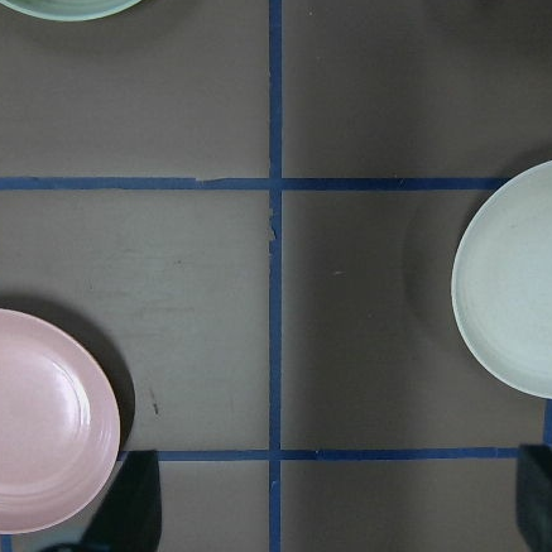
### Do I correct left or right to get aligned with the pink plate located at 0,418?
left

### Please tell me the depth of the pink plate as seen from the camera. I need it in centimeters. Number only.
50.6

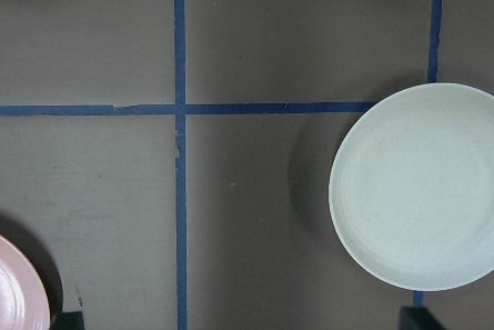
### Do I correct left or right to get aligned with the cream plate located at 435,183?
right

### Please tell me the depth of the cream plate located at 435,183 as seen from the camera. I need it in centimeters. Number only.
50.6

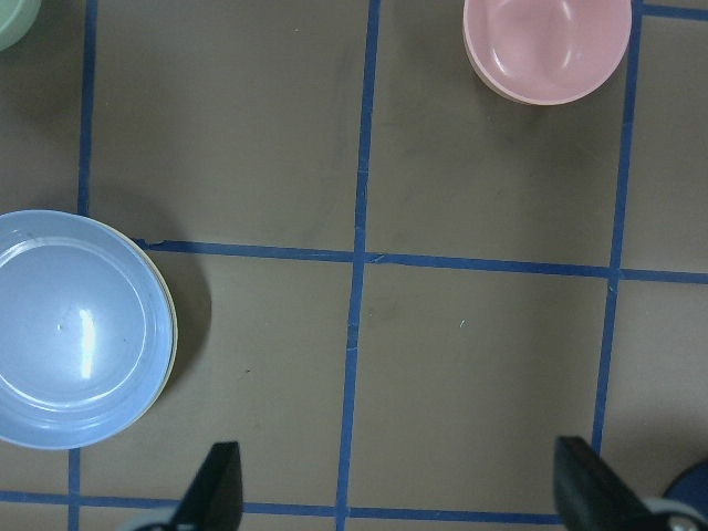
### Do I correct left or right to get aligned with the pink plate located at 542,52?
right

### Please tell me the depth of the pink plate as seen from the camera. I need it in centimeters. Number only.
45.7

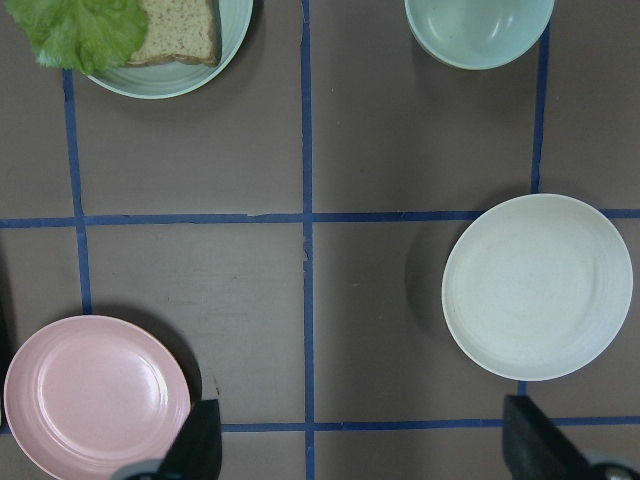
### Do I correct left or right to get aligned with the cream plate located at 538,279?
right

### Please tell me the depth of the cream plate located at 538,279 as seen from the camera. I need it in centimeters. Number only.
50.4

